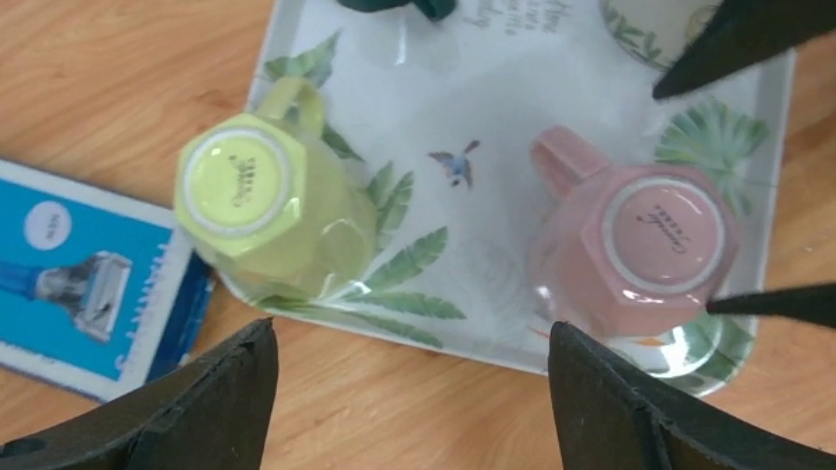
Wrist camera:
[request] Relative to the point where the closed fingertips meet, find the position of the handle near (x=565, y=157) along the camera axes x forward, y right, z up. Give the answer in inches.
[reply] (5.5, 2.8, 2.6)
